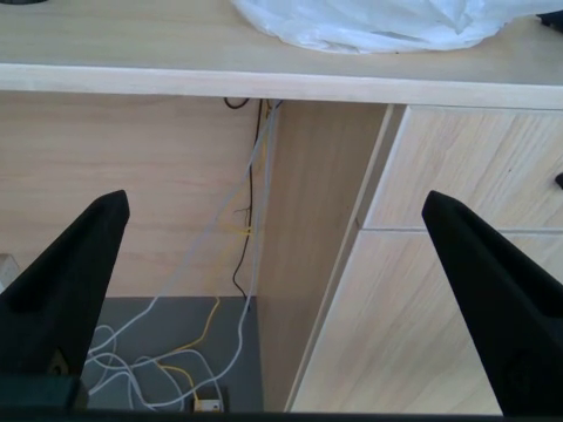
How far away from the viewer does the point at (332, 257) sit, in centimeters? Somewhere near 46.0 cm.
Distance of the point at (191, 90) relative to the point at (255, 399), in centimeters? approx 96.9 cm
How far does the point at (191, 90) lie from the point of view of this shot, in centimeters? 27.7 cm.
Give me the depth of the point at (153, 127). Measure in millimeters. I'd say 828 mm.
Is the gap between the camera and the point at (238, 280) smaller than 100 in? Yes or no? Yes
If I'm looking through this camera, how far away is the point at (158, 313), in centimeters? Roughly 116.3 cm.
